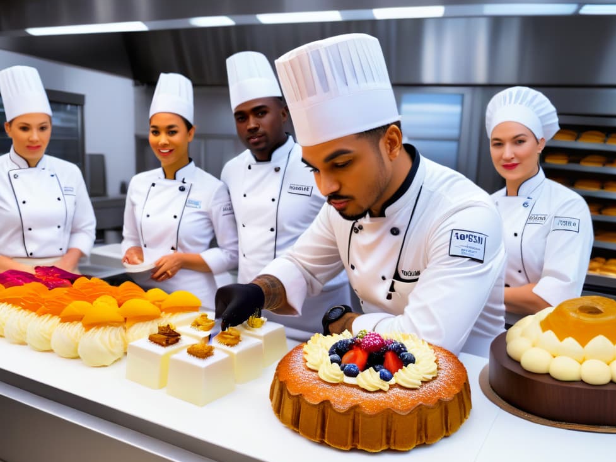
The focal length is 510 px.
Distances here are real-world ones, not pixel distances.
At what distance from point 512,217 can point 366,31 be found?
1820mm

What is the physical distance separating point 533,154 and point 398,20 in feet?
5.19

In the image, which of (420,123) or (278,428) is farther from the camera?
(420,123)

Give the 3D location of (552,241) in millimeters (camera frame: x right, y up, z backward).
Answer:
(1042, -46, -2195)

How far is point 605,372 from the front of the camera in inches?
41.3

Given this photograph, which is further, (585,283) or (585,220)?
(585,283)

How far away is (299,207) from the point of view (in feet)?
8.14

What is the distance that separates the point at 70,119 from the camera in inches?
155

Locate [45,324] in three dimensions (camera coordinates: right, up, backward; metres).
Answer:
(-0.73, -0.26, -1.41)

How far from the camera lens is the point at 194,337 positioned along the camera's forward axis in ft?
4.35

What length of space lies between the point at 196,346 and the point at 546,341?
2.57ft

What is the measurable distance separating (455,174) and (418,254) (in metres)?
0.29

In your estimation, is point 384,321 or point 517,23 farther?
point 517,23

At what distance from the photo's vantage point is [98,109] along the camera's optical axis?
4.17m

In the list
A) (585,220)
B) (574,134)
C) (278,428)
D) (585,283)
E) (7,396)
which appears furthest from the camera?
(574,134)

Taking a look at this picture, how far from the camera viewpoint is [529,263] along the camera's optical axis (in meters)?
2.27

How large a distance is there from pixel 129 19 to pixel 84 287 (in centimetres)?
133

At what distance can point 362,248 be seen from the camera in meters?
1.64

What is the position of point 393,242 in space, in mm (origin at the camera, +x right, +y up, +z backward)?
(262, -37, -1567)

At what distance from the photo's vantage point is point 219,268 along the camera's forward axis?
248 centimetres

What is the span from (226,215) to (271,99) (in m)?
0.62

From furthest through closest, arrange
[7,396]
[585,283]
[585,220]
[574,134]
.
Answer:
[574,134] > [585,283] > [585,220] > [7,396]

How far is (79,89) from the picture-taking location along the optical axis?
13.1ft
